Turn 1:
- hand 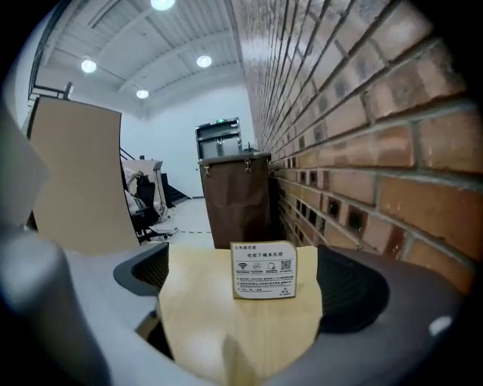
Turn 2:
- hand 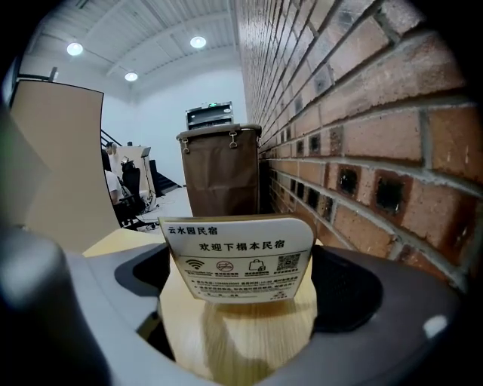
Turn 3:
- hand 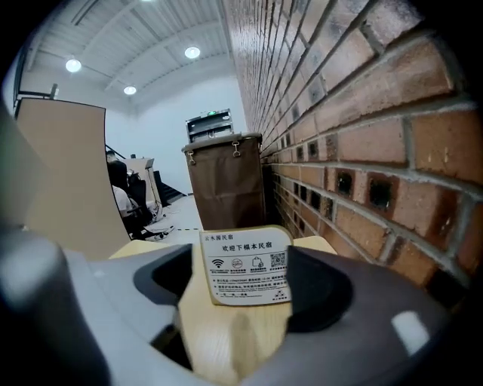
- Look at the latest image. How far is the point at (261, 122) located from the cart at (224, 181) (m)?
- About 0.66 metres
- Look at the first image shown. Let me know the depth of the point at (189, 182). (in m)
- About 4.91 metres
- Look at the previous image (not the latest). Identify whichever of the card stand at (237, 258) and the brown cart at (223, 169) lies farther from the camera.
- The brown cart
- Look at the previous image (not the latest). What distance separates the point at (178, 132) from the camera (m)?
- About 4.13 metres
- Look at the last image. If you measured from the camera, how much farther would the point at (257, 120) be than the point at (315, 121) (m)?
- About 0.82 metres
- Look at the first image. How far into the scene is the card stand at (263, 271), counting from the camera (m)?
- About 0.17 metres
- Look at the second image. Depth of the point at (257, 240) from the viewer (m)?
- About 0.07 metres
